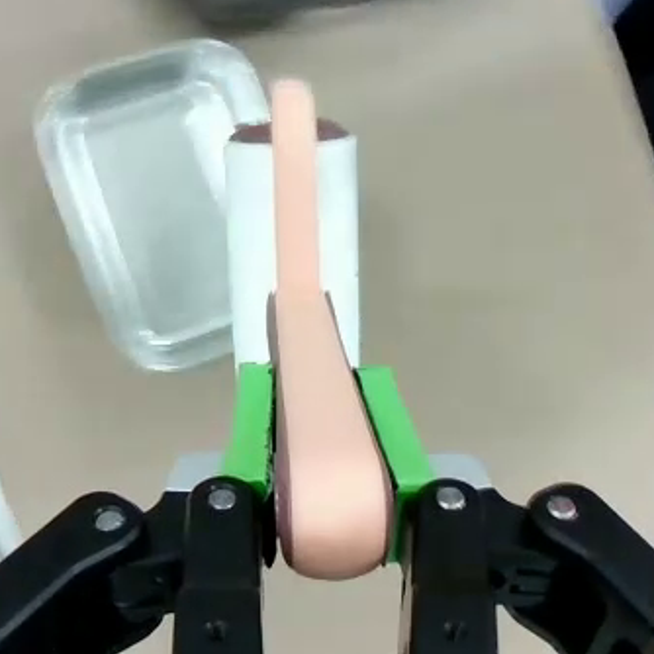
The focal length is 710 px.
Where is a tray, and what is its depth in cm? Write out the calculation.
Location: (132, 136)
Endpoints: (130, 59), (227, 350)
Span in the image = sqrt((227 - 130)^2 + (350 - 59)^2) = 307 px
True span ≈ 18.9 cm
Distance = focal length * true span / span in the image = 710 * 18.9 / 307 = 43.7 cm
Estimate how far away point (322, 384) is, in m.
0.135
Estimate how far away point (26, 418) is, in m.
0.421
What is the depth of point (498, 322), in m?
0.533
